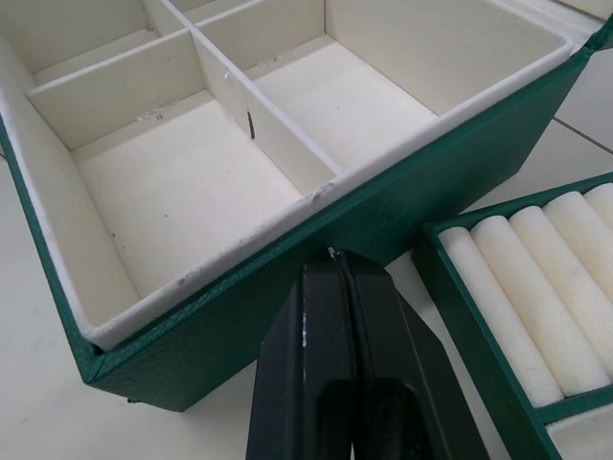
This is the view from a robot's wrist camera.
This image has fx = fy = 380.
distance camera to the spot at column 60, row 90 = 16.7 cm
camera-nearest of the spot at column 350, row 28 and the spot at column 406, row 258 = the spot at column 406, row 258
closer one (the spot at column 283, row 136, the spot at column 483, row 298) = the spot at column 483, row 298
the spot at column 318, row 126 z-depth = 18.5 cm
